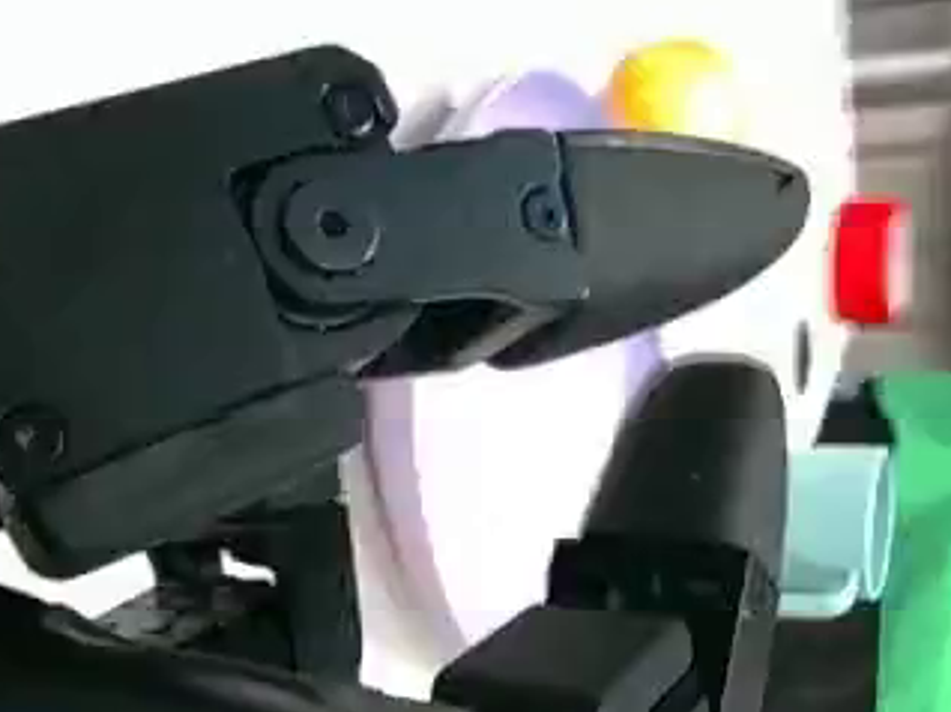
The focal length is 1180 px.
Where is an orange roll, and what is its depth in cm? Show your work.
Location: (665, 88)
Endpoints: (610, 78), (741, 94)
Size in the image = sqrt((741 - 610)^2 + (94 - 78)^2) = 132 px
Physical size ≈ 5.4 cm
Distance = focal length * physical size / size in the image = 1180 * 5.4 / 132 = 48.3 cm
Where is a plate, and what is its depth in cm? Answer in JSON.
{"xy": [476, 444], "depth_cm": 37.9}
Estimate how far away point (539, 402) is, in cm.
42.1
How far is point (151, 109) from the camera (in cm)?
7.1
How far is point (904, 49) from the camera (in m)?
1.78
